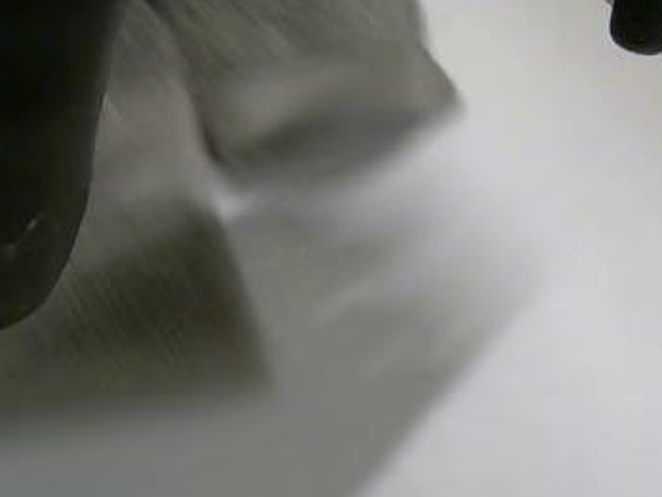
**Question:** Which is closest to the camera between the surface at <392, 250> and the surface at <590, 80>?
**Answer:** the surface at <392, 250>

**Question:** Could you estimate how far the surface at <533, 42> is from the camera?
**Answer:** ~47.9 cm

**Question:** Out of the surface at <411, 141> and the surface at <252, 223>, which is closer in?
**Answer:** the surface at <252, 223>

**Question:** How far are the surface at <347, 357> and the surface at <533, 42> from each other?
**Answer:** ~32.4 cm

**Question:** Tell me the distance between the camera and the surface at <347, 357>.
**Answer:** ~23.4 cm

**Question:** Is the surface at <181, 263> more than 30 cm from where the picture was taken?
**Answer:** no

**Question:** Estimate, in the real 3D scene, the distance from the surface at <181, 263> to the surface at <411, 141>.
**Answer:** ~13.5 cm

